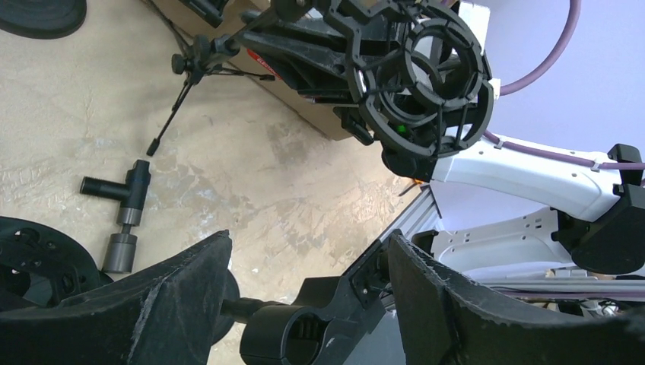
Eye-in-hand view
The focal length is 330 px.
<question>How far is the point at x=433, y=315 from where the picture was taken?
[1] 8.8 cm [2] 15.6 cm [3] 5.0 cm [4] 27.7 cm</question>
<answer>[1]</answer>
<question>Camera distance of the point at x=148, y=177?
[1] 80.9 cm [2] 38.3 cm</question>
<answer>[2]</answer>
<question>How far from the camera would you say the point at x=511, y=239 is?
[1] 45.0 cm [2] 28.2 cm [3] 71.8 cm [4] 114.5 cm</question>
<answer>[1]</answer>
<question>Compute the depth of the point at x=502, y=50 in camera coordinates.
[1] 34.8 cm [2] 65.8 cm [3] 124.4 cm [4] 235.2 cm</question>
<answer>[2]</answer>
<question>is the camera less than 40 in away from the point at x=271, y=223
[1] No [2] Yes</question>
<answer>[2]</answer>
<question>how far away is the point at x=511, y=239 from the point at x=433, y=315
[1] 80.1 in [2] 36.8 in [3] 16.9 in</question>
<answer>[3]</answer>
